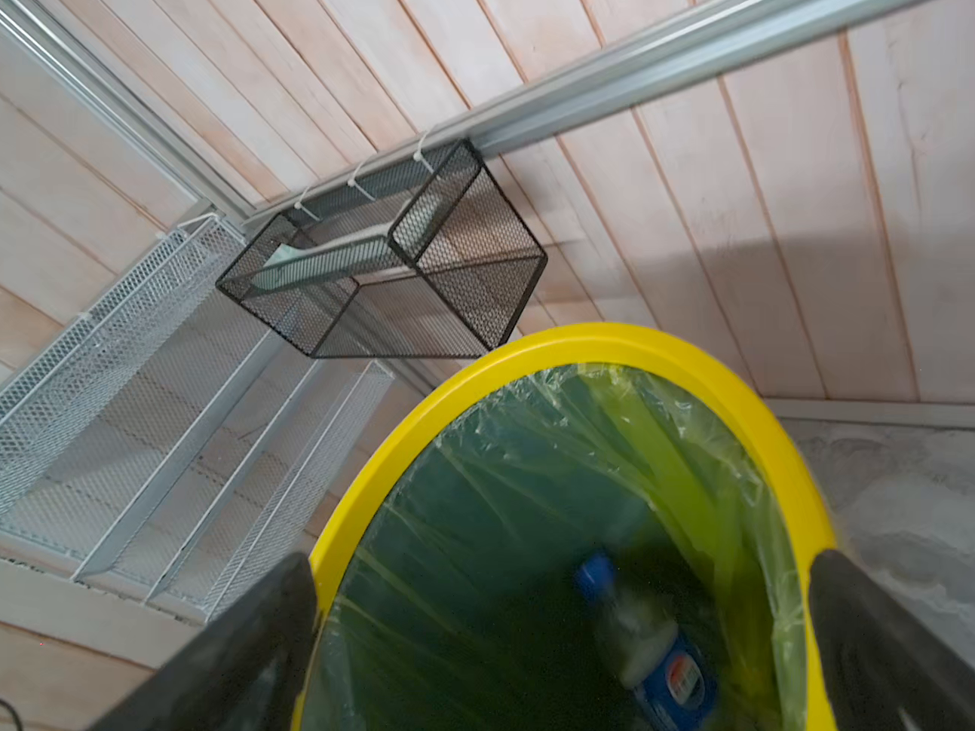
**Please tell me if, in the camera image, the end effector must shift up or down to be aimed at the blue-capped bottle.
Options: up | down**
down

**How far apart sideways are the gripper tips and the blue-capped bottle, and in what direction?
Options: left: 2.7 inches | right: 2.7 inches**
right: 2.7 inches

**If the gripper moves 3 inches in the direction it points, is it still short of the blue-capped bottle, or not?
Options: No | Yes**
Yes

